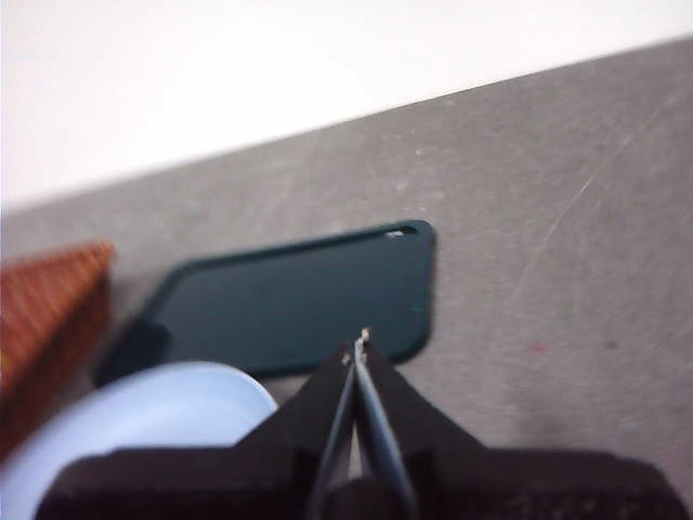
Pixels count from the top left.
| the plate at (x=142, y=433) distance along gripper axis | 151 millimetres |
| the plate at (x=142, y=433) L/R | Left |
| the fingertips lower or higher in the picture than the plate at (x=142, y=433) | Higher |
